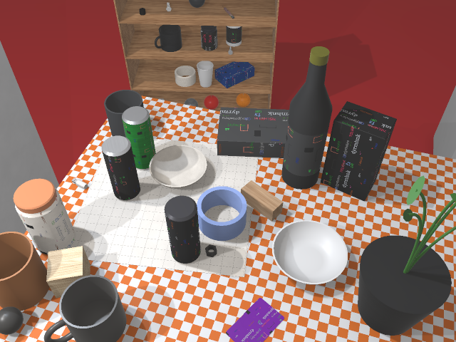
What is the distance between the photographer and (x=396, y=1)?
116.03 inches

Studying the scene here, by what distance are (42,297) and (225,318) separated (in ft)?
1.021

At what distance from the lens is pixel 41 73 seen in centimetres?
246.3

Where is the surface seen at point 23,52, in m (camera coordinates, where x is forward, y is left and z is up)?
(2.593, 1.114, 0.645)

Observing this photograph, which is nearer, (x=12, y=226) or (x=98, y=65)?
(x=12, y=226)

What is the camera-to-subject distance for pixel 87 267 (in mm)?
822

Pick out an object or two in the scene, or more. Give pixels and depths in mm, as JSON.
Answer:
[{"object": "can", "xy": [140, 135], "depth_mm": 929}, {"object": "jar", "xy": [44, 215], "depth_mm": 779}]

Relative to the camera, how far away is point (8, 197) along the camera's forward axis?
1368 millimetres

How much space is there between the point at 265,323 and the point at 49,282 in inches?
14.00

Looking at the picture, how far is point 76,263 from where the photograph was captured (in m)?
0.788

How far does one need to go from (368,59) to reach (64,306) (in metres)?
2.215

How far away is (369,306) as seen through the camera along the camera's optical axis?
719mm

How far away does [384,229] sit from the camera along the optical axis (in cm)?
90.1

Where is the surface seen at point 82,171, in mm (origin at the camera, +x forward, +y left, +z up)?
(1003, 306, -1)

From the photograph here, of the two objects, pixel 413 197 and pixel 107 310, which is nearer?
pixel 413 197

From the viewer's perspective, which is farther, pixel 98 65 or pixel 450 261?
pixel 98 65

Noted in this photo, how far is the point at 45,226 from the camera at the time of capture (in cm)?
79.8

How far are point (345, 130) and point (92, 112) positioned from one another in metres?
1.650
